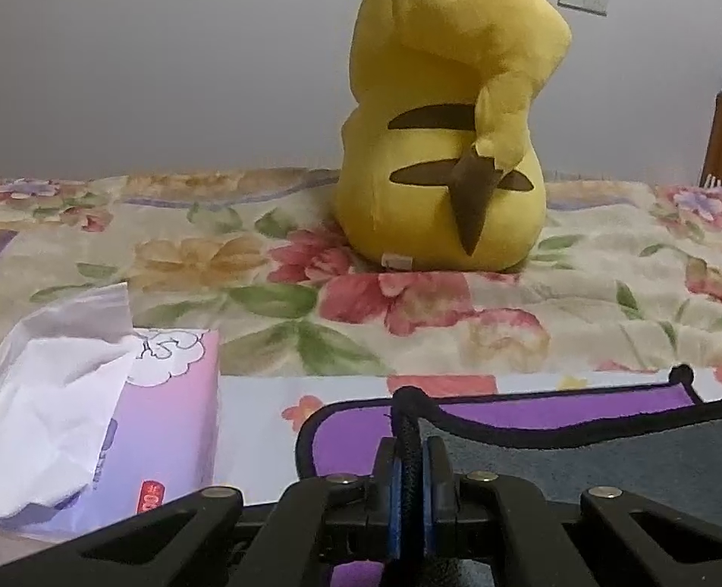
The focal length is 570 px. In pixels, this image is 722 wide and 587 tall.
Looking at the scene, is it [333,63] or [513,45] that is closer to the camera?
[513,45]

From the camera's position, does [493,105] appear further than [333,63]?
No

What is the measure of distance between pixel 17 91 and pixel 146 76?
40.8cm

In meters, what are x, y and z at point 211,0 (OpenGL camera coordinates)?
(-0.409, 0.771, -1.311)

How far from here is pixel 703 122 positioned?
162.7 cm

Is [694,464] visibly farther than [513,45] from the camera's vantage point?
No

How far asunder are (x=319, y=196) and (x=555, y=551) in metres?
0.686

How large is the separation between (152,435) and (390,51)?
0.460 m

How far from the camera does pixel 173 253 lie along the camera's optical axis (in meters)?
0.598

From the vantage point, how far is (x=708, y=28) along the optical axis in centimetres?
146.6

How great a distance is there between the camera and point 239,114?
146.2 cm

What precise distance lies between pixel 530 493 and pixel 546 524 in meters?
0.013

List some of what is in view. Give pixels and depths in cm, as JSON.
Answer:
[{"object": "yellow plush toy", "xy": [450, 130], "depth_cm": 54.0}, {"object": "towel", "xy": [677, 478], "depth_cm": 19.4}, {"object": "tissue box", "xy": [139, 425], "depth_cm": 22.5}, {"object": "floral bedspread", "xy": [601, 281], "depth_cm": 58.6}]

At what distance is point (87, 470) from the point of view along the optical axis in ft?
0.642

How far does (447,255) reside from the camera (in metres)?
0.560

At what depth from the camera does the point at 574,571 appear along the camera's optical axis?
2.53 inches

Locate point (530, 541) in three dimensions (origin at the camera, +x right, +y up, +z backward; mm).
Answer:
(24, -36, -74)

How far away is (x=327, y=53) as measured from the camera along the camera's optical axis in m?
1.419
